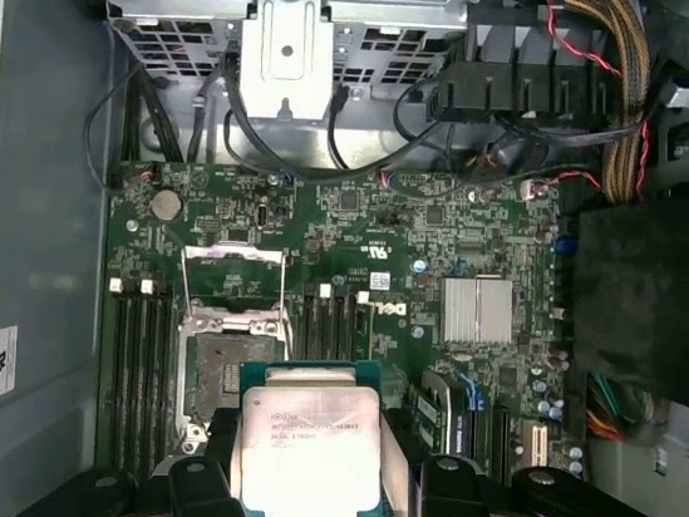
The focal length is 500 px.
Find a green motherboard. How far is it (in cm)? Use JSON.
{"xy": [414, 281], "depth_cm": 33.2}
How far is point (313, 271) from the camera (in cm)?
33.4
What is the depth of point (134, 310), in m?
0.330
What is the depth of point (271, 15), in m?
0.260
